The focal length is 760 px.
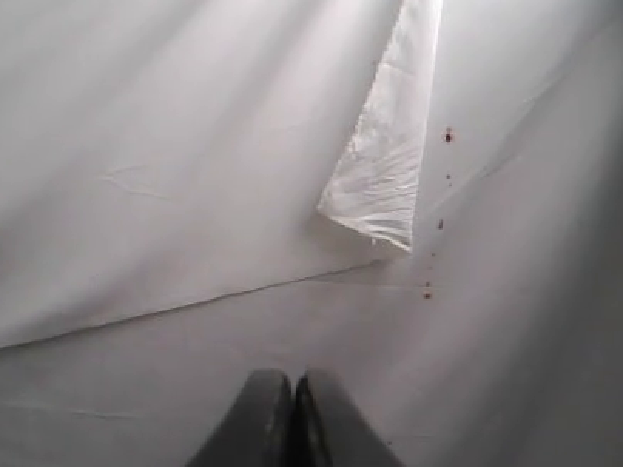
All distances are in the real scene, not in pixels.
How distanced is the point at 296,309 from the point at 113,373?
1.079 feet

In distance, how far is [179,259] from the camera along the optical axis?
1.21m

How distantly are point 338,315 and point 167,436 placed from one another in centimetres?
36.0

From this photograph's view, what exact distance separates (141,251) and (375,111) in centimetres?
43.2

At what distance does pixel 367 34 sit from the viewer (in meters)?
1.13

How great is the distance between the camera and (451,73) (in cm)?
113.3

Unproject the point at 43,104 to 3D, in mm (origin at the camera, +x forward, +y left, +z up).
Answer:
(1167, 413, 200)

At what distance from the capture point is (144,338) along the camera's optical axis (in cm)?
124.1

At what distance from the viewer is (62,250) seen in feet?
4.00

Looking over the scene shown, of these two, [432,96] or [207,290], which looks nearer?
[432,96]

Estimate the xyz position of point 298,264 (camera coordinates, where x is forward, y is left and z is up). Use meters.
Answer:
(1.206, 0.021, -0.049)

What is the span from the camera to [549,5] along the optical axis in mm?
1110

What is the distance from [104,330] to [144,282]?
0.360ft

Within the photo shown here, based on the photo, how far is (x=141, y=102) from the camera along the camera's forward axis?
116.7 cm

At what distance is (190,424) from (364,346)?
1.059ft

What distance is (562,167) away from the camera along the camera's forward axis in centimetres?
115.0

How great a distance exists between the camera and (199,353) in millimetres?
1243

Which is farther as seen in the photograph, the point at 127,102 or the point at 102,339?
the point at 102,339

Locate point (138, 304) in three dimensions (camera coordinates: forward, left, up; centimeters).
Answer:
(122.8, 28.3, -11.6)

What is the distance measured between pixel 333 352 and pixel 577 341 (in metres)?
0.38

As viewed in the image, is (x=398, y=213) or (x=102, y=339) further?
(x=102, y=339)
